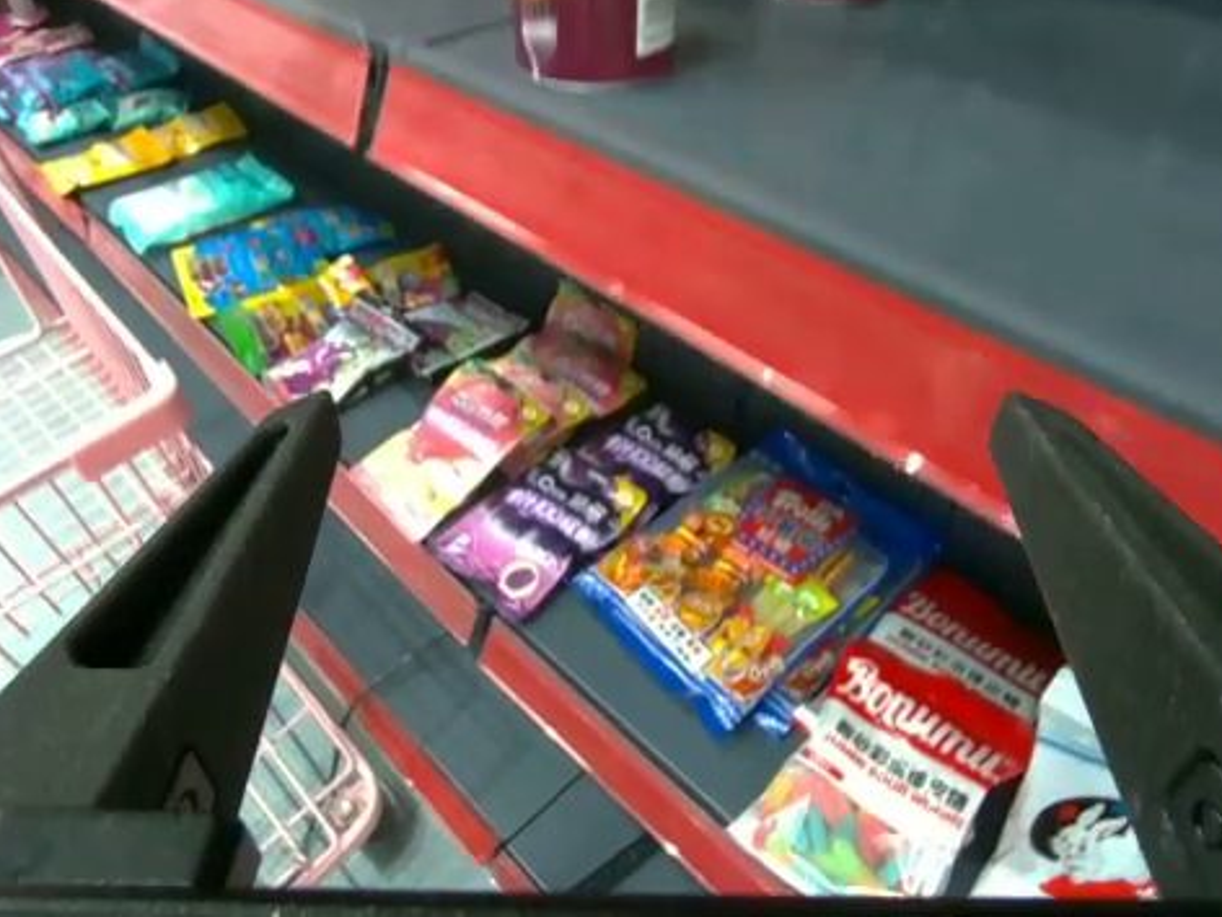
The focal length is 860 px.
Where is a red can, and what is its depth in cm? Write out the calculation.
Position in the image: (594, 27)
Endpoints: (519, 36), (674, 36)
Size in pixels = 674 - 519 = 155 px
True size ~ 5.7 cm
Depth = focal length * true size / size in pixels = 860 * 5.7 / 155 = 31.6 cm
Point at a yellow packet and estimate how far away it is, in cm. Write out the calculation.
Position in the image: (135, 154)
Endpoints: (46, 181), (162, 143)
Size in pixels = sqrt((162 - 46)**2 + (181 - 143)**2) = 122 px
True size ~ 16.0 cm
Depth = focal length * true size / size in pixels = 860 * 16.0 / 122 = 112.8 cm
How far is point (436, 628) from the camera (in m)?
1.120
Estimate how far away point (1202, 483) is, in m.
0.185
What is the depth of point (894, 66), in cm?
35.0
